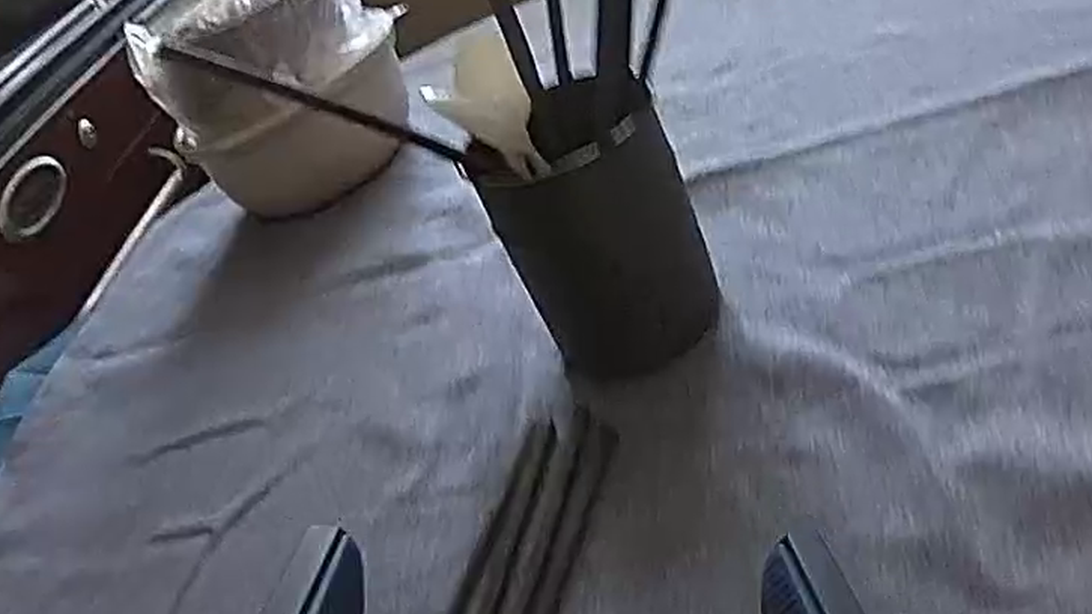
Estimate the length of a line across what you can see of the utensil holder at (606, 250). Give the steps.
Physical size ≈ 7.3 cm
Opposite edges: (524, 285), (690, 198)
Size in pixels = √((690 − 524)² + (285 − 198)²) = 187 px
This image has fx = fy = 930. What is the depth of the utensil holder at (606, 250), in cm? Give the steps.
Depth = focal length × physical size / size in pixels = 930 × 7.3 / 187 = 36.3 cm
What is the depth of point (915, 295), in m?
0.348
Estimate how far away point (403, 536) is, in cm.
35.9
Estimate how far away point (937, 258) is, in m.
0.358
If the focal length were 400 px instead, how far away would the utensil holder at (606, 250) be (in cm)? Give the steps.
Depth = focal length × physical size / size in pixels = 400 × 7.3 / 187 = 15.6 cm
